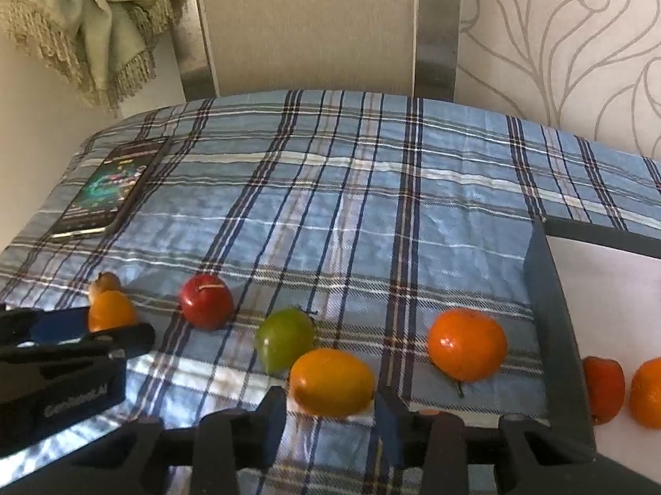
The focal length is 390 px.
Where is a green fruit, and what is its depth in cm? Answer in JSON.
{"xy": [284, 337], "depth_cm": 18.9}
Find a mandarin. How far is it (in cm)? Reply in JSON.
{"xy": [467, 343], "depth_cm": 17.1}
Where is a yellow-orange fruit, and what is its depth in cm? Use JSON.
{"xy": [332, 382], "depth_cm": 16.7}
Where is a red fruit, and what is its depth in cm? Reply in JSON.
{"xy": [603, 390], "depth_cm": 14.4}
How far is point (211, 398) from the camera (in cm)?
19.0
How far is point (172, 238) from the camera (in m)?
0.276
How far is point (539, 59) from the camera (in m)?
0.401
